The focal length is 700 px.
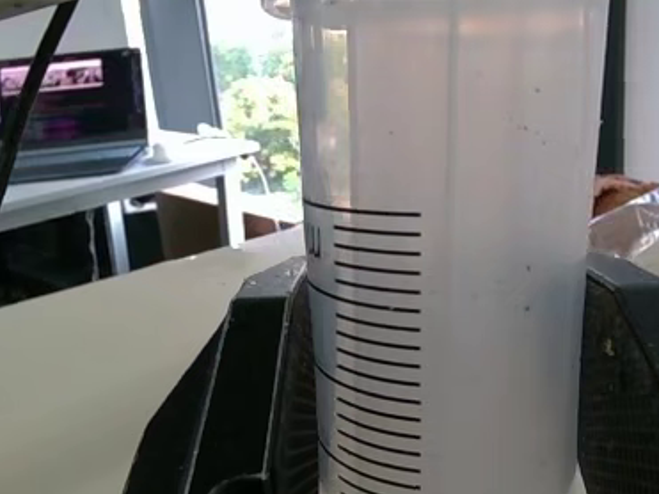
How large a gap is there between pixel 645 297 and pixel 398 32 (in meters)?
0.038

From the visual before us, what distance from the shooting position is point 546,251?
74 mm

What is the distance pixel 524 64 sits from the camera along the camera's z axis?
0.070m

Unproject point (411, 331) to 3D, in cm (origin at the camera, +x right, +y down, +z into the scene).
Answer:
(0.9, 0.9, 7.6)

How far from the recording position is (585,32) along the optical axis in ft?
0.238

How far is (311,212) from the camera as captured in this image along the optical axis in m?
0.083

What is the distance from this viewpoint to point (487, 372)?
0.076 meters

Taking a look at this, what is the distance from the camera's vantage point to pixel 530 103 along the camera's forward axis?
0.071 metres

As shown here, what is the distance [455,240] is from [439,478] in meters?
0.028

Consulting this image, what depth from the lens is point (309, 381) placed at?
8.3 cm

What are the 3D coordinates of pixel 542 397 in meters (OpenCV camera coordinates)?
(0.024, 0.017, 0.078)

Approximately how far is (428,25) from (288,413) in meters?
0.041

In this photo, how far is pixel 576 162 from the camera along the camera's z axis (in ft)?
0.245

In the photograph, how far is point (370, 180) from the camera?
0.248 feet

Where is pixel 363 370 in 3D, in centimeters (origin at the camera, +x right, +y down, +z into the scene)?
(0.4, 1.4, 8.0)

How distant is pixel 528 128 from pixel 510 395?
0.029 meters

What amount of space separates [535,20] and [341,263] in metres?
0.033

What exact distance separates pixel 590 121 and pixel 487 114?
0.53 inches
